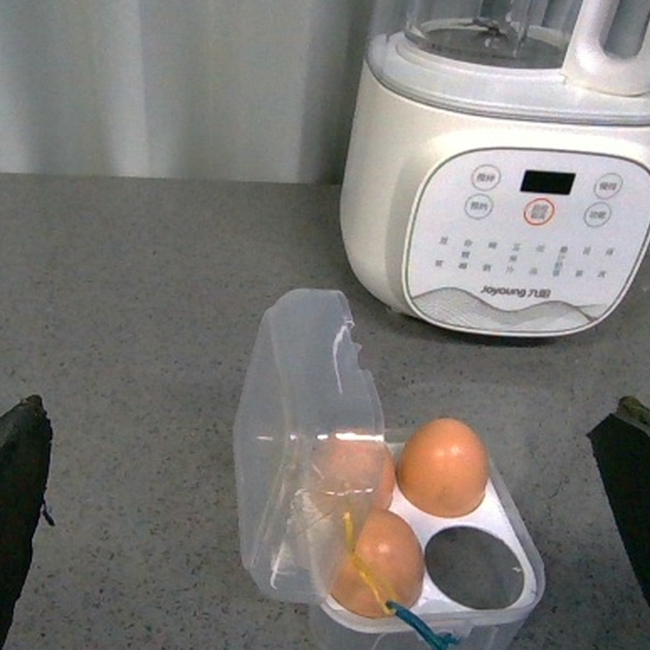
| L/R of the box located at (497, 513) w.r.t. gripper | right |
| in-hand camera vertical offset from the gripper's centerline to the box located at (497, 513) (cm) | 18 down |
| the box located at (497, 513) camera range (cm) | 31 |
